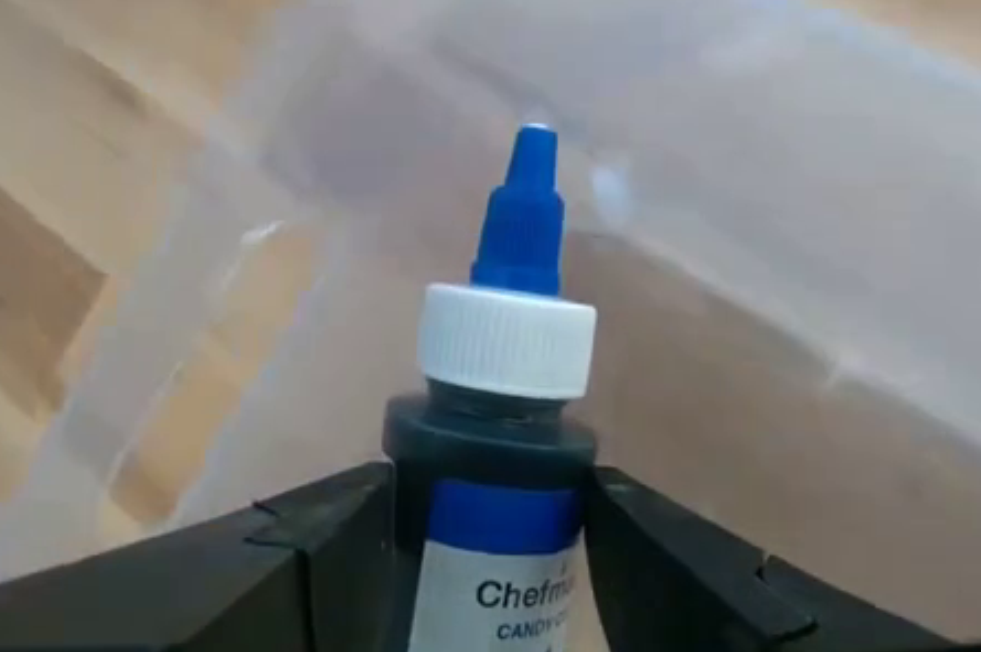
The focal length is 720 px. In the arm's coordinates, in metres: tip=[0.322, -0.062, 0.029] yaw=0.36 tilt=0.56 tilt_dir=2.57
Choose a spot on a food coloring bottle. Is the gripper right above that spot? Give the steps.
Food coloring bottle: at (497, 523)
Spot straight below the gripper: (501, 493)
Error right in the image ~ 0.002 m
Error up in the image ~ -0.002 m
Image right, in the arm's axes = (cos(yaw), sin(yaw)) = (cos(0.36), sin(0.36)) = (0.936, 0.352)
Image up, in the arm's axes = (-sin(yaw), cos(yaw)) = (-0.352, 0.936)
Move = error right * image right + error up * image up = 0.002 * (0.936, 0.352) + (-0.002) * (-0.352, 0.936) = (0.003, -0.001) m
Goal = tip + move = (0.322, -0.062) + (0.003, -0.001) = (0.325, -0.063) m
Distance to move = sqrt(0.003**2 + (-0.001)**2) = 0.003 m
Lined up (within 0.02 m)? 0.003 < 0.02, so yes
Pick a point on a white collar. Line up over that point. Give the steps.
White collar: at (508, 344)
Spot straight below the gripper: (501, 493)
Error right in the image ~ 0.005 m
Error up in the image ~ 0.021 m
Image right, in the arm's axes = (cos(yaw), sin(yaw)) = (cos(0.36), sin(0.36)) = (0.936, 0.352)
Image up, in the arm's axes = (-sin(yaw), cos(yaw)) = (-0.352, 0.936)
Move = error right * image right + error up * image up = 0.005 * (0.936, 0.352) + 0.021 * (-0.352, 0.936) = (-0.003, 0.021) m
Goal = tip + move = (0.322, -0.062) + (-0.003, 0.021) = (0.319, -0.041) m
Distance to move = sqrt((-0.003)**2 + 0.021**2) = 0.021 m
Lined up already (within 0.02 m)? 0.021 >= 0.02, so no
